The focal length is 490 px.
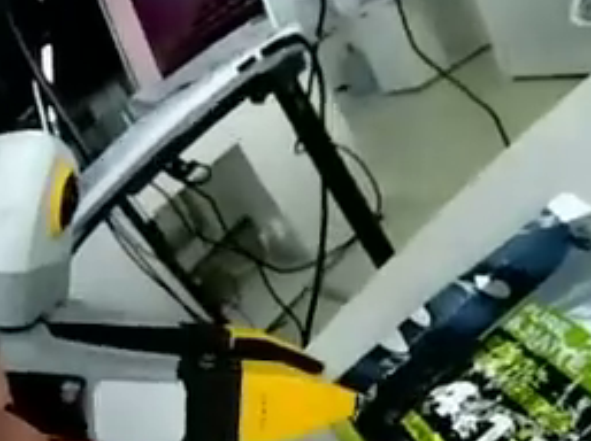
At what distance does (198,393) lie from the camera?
14.7 centimetres

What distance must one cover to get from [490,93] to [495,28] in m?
0.400

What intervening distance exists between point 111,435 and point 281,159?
159.1 centimetres

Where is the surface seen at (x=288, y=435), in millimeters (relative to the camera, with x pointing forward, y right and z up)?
(153, -6, -70)

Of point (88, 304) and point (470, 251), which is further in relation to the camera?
point (88, 304)

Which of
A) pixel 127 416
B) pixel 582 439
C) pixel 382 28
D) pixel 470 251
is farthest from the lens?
pixel 382 28

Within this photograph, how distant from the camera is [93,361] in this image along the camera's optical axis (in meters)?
0.145

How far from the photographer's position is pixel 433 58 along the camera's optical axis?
3075mm

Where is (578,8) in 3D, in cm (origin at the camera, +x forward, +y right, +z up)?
(155.9, 99.5, 89.7)

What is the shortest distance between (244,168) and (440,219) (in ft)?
4.833

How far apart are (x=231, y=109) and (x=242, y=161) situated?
1317mm

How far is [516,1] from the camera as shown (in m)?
2.196

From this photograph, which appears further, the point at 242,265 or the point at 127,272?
the point at 242,265

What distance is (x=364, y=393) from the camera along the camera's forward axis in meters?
0.191

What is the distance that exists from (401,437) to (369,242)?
1.641ft

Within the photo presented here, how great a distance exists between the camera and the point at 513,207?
0.791 ft

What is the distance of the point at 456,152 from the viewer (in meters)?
2.168

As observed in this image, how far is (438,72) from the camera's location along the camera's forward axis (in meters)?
3.127

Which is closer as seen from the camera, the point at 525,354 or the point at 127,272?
the point at 525,354

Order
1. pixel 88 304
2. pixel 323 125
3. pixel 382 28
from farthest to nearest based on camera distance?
pixel 382 28 > pixel 88 304 > pixel 323 125

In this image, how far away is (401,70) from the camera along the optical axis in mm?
3225

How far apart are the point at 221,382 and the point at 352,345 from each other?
92 mm

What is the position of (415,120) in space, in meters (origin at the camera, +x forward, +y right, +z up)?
(2.834, 0.683, 0.608)
